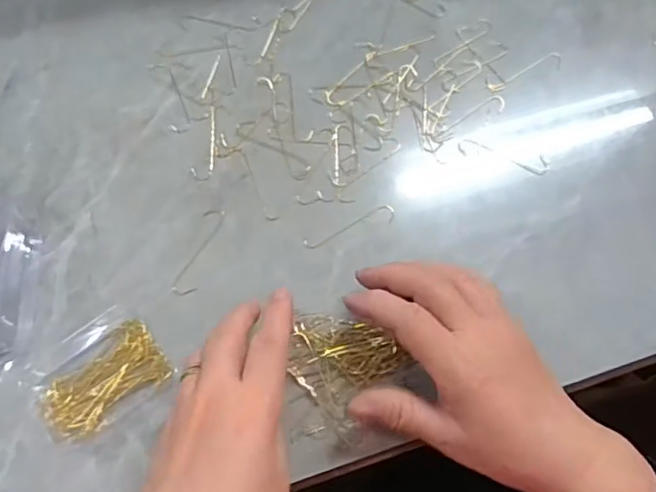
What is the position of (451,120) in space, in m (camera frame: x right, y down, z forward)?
(0.089, -0.091, 0.419)

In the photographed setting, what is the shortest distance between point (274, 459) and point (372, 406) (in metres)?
0.065

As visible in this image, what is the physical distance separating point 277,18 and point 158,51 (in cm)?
9.7

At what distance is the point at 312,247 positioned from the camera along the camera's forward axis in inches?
15.02

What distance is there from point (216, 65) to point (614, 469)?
373 mm

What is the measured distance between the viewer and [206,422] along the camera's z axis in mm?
266

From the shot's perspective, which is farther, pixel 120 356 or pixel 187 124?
pixel 187 124

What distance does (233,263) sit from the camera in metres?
0.375

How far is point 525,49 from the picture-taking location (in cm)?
43.8

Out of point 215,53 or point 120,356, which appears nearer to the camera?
point 120,356

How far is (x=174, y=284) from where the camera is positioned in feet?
1.216

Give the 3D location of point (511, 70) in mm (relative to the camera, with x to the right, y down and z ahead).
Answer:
(137, -131, 432)

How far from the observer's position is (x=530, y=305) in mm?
362

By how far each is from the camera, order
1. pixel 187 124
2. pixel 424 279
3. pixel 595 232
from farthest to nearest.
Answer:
1. pixel 187 124
2. pixel 595 232
3. pixel 424 279

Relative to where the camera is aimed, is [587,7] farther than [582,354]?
Yes

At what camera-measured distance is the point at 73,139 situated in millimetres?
418

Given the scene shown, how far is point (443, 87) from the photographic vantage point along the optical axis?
431mm

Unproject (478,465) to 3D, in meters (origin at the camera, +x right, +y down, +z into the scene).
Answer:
(0.078, 0.114, 0.299)

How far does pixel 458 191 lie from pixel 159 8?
283mm

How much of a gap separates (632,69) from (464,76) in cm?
12.3

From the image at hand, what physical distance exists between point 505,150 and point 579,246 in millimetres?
85

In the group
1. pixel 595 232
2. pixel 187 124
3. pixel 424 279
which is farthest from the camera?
pixel 187 124

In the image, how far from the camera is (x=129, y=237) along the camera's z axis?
386 mm
